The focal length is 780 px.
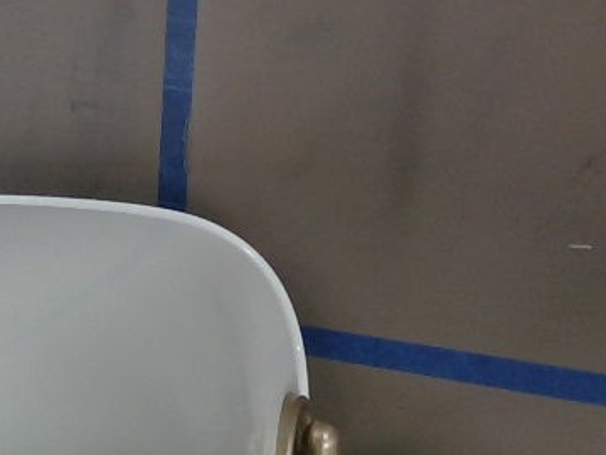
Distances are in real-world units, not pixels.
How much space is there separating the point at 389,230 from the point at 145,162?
0.272 feet

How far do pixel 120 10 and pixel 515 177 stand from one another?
134 mm

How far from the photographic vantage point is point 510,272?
0.785ft

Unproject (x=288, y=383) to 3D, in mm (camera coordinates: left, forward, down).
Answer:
(4, 221, 44)

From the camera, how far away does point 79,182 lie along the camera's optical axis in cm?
26.2

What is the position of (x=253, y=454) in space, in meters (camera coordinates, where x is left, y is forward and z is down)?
(0.012, 0.182, 0.054)

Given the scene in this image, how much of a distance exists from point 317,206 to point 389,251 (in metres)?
0.027

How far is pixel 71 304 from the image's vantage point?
15.0cm

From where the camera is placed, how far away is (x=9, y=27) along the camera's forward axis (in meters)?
0.257

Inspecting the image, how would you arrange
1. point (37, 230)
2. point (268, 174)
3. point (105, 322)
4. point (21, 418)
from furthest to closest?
point (268, 174), point (37, 230), point (105, 322), point (21, 418)

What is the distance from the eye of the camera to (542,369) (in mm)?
242

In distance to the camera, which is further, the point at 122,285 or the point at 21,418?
the point at 122,285

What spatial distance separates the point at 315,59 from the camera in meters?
0.239

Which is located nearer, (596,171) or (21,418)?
(21,418)

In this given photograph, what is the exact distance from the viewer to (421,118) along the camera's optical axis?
9.31 inches

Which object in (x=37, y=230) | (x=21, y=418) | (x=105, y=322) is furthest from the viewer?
(x=37, y=230)

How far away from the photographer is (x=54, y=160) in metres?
0.262

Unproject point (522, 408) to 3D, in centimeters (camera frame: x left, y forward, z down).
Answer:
(-6.8, 24.6, 5.6)

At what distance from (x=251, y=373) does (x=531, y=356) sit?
9.5cm

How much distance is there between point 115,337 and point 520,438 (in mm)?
150

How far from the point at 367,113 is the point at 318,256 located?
47mm

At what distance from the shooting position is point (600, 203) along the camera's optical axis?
23.1 cm
